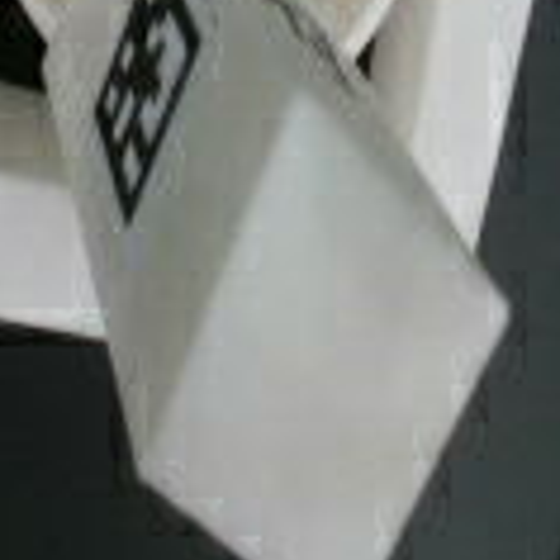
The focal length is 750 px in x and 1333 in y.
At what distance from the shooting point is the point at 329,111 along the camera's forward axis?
0.086 m

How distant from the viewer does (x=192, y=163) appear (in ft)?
0.309

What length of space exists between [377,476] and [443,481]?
0.141 meters

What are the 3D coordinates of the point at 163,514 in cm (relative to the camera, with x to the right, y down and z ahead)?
(-3.4, 3.9, 22.0)

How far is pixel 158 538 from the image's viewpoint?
0.222m

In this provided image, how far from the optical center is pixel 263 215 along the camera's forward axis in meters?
0.086

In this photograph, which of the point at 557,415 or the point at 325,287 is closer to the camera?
the point at 325,287

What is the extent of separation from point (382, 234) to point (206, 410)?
0.024m

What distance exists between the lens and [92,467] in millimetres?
210

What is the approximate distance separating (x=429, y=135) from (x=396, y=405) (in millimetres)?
78

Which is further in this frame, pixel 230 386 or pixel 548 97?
pixel 548 97

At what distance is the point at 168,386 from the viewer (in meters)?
0.090

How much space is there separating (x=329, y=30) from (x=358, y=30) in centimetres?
3.1

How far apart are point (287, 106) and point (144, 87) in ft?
0.102

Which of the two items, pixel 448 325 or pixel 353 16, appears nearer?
pixel 448 325

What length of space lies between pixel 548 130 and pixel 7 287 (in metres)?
0.142

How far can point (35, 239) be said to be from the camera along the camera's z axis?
15.8 cm

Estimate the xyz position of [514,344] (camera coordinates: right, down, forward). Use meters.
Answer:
(0.067, 0.010, 0.227)

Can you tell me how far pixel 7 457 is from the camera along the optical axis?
0.669 ft

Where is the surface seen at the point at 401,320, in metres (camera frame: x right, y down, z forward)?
(0.015, 0.003, 0.095)

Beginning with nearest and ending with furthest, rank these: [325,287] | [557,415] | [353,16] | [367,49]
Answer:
[325,287]
[353,16]
[367,49]
[557,415]

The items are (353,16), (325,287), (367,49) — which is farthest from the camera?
(367,49)

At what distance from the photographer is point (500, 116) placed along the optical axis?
172 mm
